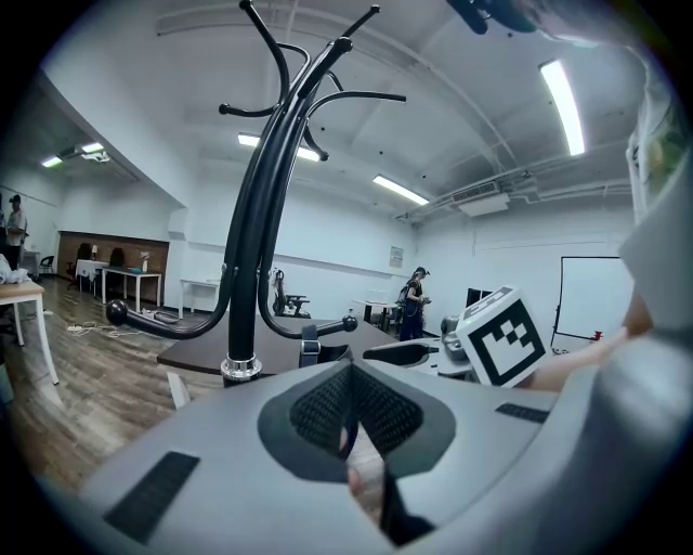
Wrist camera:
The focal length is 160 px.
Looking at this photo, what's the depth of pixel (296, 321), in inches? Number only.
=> 45.6
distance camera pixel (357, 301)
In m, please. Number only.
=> 3.491
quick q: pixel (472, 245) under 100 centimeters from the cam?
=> No.
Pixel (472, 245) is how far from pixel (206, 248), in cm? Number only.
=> 565.3
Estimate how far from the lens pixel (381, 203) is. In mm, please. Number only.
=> 3893
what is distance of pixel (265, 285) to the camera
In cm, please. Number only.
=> 17.9
